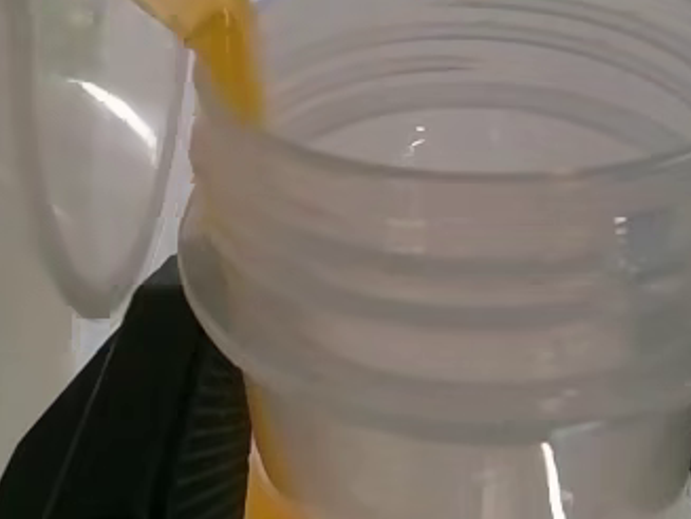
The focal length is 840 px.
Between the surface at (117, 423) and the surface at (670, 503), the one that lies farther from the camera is the surface at (670, 503).
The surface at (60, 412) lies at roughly 6.9 cm from the camera.
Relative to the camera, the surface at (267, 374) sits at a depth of 7.2 cm.
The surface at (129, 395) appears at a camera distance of 6.7 cm.
